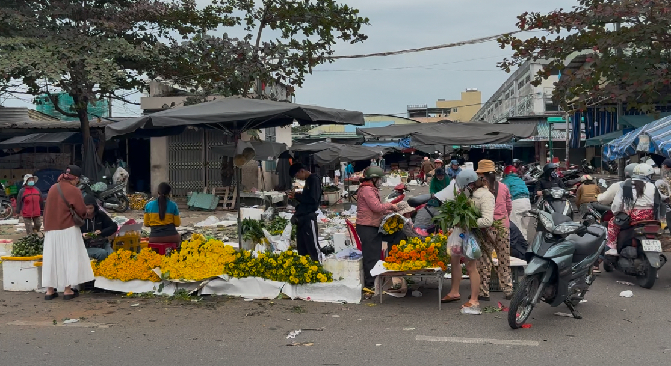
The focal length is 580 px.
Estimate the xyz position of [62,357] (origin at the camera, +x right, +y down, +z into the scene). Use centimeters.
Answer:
(-239, 153, 510)

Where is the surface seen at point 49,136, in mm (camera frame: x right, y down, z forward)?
(-9504, -1537, 19297)

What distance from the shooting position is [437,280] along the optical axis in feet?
25.2

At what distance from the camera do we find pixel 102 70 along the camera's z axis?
13.9 metres

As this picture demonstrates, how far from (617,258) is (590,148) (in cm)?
2675

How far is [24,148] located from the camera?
2153 centimetres

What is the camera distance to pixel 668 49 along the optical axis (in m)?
12.0

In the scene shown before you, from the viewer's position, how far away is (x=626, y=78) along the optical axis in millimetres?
11430

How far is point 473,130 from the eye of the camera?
10.6 meters

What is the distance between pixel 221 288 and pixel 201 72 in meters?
9.22

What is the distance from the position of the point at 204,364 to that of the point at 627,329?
4.06 m

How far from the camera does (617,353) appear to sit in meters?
4.98

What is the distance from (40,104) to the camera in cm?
1702

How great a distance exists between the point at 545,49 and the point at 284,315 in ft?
28.2

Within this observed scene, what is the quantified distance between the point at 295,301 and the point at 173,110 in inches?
113

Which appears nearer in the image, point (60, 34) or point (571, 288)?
point (571, 288)

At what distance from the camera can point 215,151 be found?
10.4 meters

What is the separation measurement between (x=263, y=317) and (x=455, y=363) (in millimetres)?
2353

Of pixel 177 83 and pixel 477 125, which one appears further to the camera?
pixel 177 83

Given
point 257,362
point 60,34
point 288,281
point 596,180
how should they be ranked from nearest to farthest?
point 257,362
point 288,281
point 60,34
point 596,180

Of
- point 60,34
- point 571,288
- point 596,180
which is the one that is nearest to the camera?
point 571,288

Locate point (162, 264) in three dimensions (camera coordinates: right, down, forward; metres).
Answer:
(-2.17, 1.02, 7.32)

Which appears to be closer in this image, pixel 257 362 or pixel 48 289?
pixel 257 362
